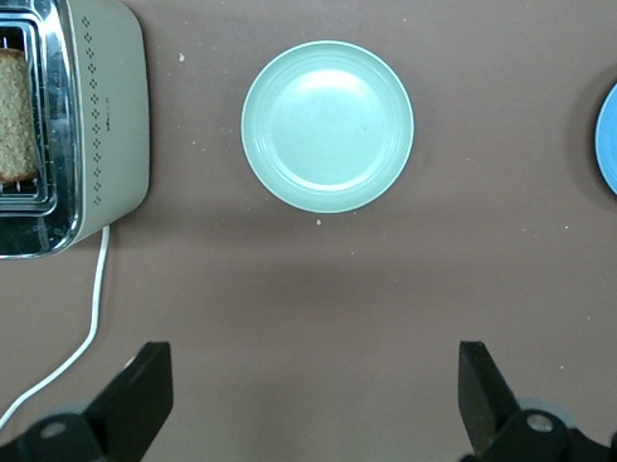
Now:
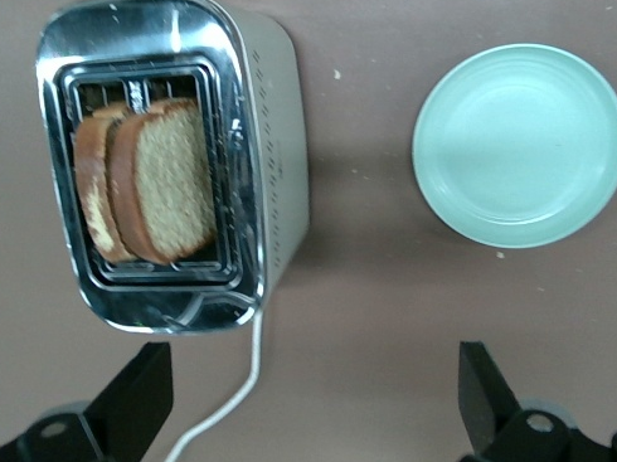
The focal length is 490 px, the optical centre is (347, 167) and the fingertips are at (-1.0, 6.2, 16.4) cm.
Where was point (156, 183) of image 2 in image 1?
out of view
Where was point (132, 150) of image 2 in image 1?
out of view
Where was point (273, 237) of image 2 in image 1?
[93, 177]
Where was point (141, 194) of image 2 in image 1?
out of view
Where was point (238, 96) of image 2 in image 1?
[62, 50]
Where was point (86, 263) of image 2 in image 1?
out of view
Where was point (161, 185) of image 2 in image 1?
out of view
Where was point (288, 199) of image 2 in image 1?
[118, 152]
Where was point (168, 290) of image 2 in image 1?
out of view
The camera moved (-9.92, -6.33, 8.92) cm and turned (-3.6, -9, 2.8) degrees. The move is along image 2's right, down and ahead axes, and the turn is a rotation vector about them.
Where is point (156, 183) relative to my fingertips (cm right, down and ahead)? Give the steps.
Match in image 1: out of view, so can't triangulate
Depth: about 31.3 cm
Right of the camera = (x - centre x) * depth / focal length = (156 - 347) * 31.3 / 490 = -12.2 cm
Down from the camera = (y - centre y) * depth / focal length = (183 - 167) * 31.3 / 490 = 1.0 cm
From the fingertips = (right, down, depth) - fingertips = (-12.2, 1.0, 31.3) - (-1.0, 6.2, 16.4) = (-11.2, -5.2, 14.9) cm
Would the fingertips close on that exact spot? no
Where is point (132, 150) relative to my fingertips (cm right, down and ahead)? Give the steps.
Match in image 1: out of view, so can't triangulate
Depth: about 29.6 cm
Right of the camera = (x - centre x) * depth / focal length = (132 - 347) * 29.6 / 490 = -13.0 cm
Down from the camera = (y - centre y) * depth / focal length = (150 - 167) * 29.6 / 490 = -1.0 cm
From the fingertips = (right, down, depth) - fingertips = (-13.0, -1.0, 29.6) - (-1.0, 6.2, 16.4) = (-12.0, -7.2, 13.2) cm
Would the fingertips close on that exact spot? no
